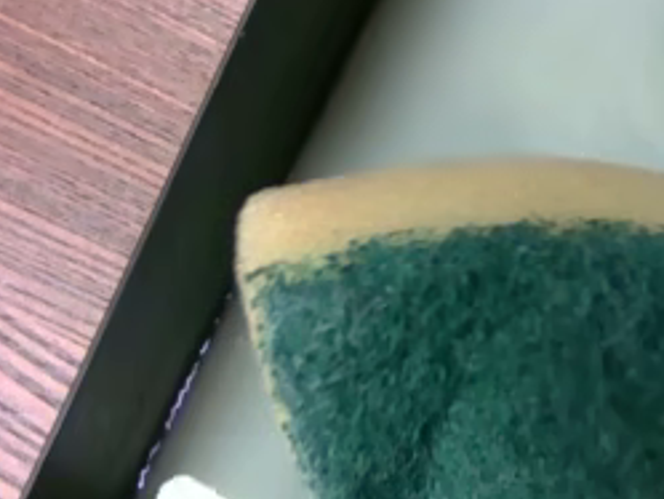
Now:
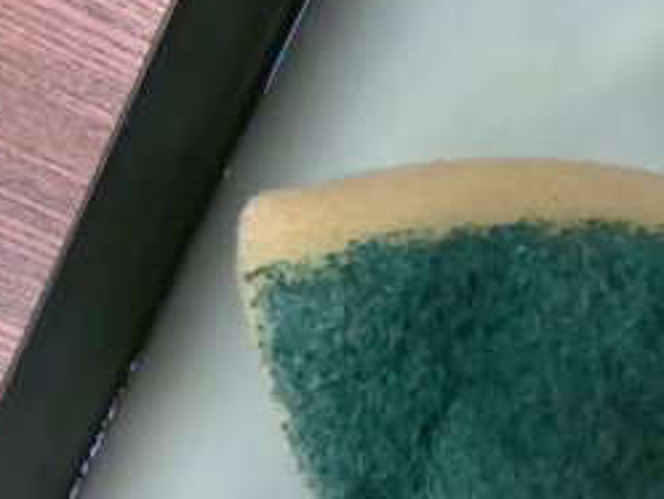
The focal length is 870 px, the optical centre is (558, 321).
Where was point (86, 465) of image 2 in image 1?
[182, 393]
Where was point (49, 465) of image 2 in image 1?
[146, 392]
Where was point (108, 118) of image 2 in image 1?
[210, 45]
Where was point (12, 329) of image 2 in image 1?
[110, 255]
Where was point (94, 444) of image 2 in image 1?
[188, 373]
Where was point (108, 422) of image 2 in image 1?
[202, 352]
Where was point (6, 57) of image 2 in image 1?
out of view
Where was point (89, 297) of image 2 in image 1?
[195, 220]
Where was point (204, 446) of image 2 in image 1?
hidden
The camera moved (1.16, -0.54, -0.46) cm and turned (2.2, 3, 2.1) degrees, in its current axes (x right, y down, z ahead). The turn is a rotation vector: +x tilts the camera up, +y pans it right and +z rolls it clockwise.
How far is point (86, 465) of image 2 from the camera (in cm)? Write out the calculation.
Match in image 1: (182, 393)
Lens distortion: small
Corrected for the turn = (182, 393) rotated by (-2.2, -3, -2.1) degrees = (129, 444)
Parallax in x = 129 − 86 = 43 px
Pixels from centre = 129 − 558 = -429 px
Depth = (focal length × move right − pixels from centre × move ahead) / parallax = (870 × 1.16 − (-429) × (-0.46)) / 43 = (1009.2 − 197.34) / 43 = 811.86 / 43 = 18.9 cm
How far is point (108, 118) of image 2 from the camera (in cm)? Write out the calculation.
Match in image 1: (210, 45)
Lens distortion: small
Corrected for the turn = (210, 45) rotated by (-2.2, -3, -2.1) degrees = (151, 89)
Parallax in x = 151 − 108 = 43 px
Pixels from centre = 151 − 558 = -407 px
Depth = (focal length × move right − pixels from centre × move ahead) / parallax = (870 × 1.16 − (-407) × (-0.46)) / 43 = (1009.2 − 187.22) / 43 = 821.98 / 43 = 19.1 cm
